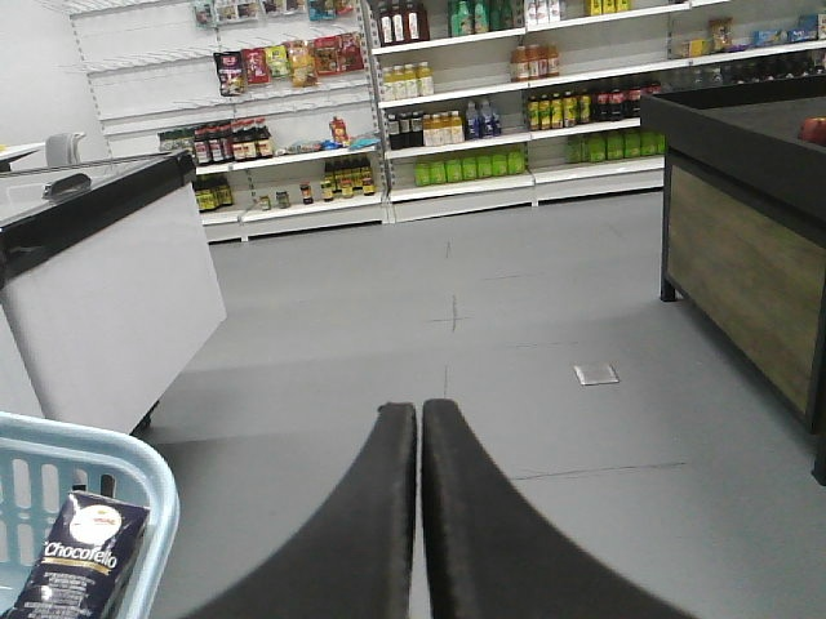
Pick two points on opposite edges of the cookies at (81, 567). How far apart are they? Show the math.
Real size ≈ 4.3 cm
Endpoints: (44, 546), (121, 590)
Size in pixels = sqrt((121 - 44)^2 + (590 - 546)^2) = 89 px
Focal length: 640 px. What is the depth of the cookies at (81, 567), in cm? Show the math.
Depth = focal length * real size / size in pixels = 640 * 4.3 / 89 = 30.9 cm
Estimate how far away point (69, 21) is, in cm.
404.2
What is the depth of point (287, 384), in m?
2.206
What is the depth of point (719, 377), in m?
1.882
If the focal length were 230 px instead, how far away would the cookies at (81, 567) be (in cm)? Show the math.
Depth = focal length * real size / size in pixels = 230 * 4.3 / 89 = 11.1 cm
